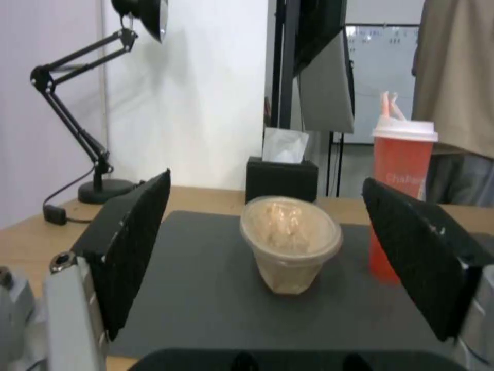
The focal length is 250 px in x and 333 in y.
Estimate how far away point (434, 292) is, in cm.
8.1
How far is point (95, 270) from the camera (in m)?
0.08
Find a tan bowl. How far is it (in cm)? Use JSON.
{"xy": [291, 242], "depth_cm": 42.2}
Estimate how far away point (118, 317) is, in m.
0.09
